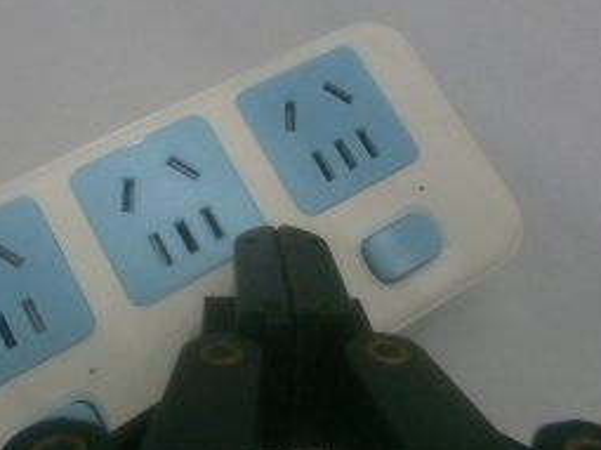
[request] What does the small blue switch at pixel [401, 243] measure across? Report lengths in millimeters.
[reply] Roughly 11 mm
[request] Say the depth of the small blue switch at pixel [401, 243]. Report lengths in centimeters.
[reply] Roughly 11.5 cm
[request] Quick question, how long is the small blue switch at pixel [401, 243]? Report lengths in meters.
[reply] Roughly 0.019 m
